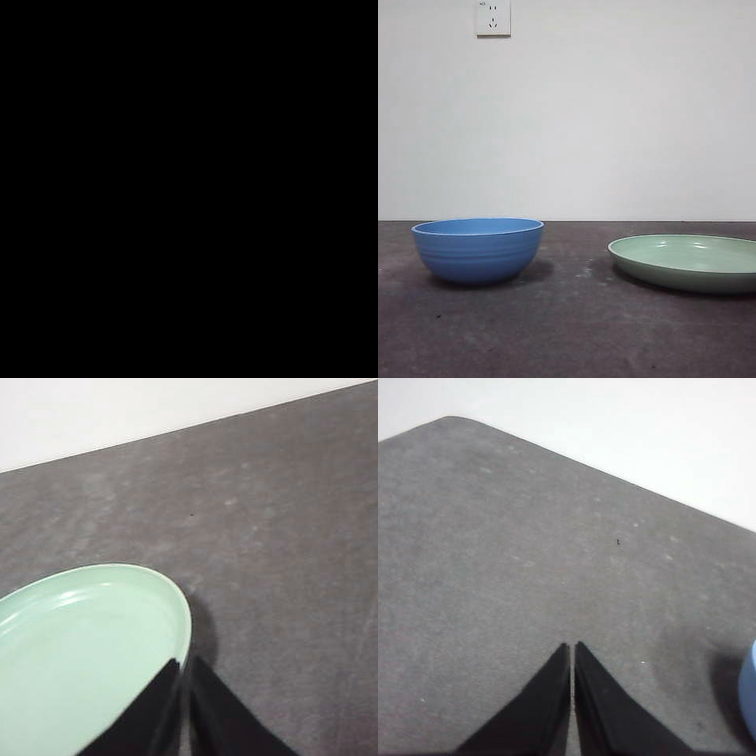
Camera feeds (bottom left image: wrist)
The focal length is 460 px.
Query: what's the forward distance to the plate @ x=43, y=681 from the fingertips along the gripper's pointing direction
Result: 15.9 centimeters in the pointing direction.
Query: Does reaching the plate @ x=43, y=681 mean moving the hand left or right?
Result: Looks like left.
